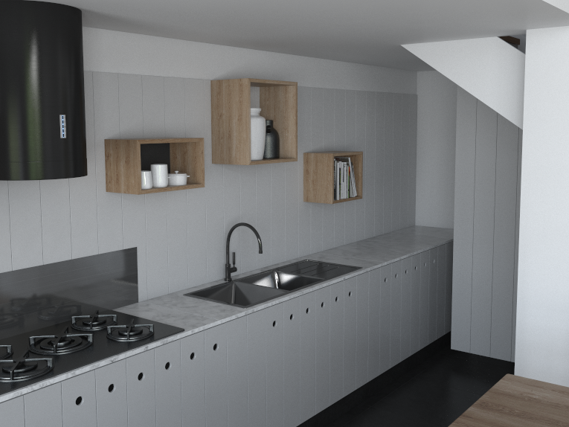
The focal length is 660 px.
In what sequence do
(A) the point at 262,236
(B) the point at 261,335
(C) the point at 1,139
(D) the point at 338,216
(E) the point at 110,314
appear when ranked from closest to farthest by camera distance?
1. (C) the point at 1,139
2. (E) the point at 110,314
3. (B) the point at 261,335
4. (A) the point at 262,236
5. (D) the point at 338,216

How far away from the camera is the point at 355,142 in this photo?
512 centimetres

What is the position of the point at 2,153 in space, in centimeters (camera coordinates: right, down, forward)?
(-108, -23, 251)

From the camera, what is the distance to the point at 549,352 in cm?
341

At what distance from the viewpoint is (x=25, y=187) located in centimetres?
292

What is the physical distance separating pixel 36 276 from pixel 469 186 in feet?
10.2

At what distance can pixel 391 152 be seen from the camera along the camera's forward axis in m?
5.61

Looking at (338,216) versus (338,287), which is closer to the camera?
(338,287)

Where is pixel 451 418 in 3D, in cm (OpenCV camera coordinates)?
(104, 127, 412)

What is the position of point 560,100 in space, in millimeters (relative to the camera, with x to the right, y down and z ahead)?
(1363, -561, 3235)

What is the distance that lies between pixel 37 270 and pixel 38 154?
71 cm

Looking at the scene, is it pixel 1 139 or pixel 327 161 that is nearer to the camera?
pixel 1 139

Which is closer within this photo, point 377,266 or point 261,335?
point 261,335

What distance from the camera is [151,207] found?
138 inches

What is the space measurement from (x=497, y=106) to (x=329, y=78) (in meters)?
1.52

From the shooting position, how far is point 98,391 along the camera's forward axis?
8.62 feet

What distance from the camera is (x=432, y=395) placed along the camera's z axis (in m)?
4.47

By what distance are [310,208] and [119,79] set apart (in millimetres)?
1863

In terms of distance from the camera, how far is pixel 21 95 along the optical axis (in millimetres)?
2476

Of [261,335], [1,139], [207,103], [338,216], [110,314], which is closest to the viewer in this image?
[1,139]

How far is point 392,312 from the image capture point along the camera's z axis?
460 centimetres

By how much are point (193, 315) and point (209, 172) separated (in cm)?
94

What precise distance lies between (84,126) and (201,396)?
1.36 m
